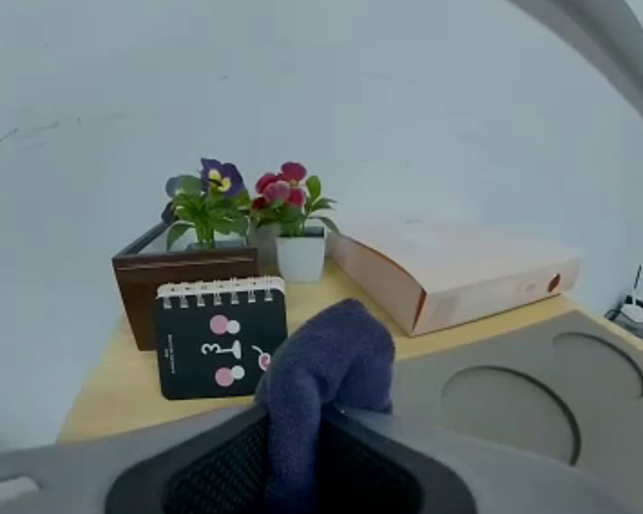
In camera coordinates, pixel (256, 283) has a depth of 200 millimetres.
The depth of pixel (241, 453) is 73 millimetres.
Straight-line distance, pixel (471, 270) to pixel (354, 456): 250 millimetres.
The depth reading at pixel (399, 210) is 486 millimetres.
